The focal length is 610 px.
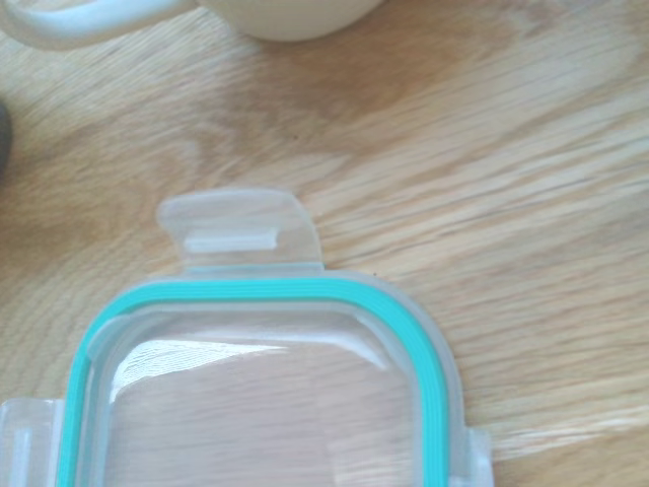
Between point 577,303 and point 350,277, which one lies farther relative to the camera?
point 350,277

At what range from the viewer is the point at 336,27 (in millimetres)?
189

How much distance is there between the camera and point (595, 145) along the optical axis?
156 millimetres

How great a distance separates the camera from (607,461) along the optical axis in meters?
0.141

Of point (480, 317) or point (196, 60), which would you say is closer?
point (480, 317)

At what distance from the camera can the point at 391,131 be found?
180mm

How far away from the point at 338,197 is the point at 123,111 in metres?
0.096

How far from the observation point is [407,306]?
16.7cm

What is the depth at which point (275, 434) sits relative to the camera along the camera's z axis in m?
0.175

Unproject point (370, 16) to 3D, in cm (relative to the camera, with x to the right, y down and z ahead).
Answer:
(1.2, -7.2, 19.1)

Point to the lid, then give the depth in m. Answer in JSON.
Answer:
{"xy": [275, 387], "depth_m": 0.178}

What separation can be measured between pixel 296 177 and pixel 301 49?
1.71 inches

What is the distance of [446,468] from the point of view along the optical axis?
0.496 feet

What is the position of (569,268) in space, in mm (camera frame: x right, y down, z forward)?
(59, 5, 153)

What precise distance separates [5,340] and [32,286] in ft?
0.073

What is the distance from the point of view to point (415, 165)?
17.5 cm

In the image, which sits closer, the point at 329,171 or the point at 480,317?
the point at 480,317

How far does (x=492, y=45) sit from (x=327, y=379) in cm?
10.5
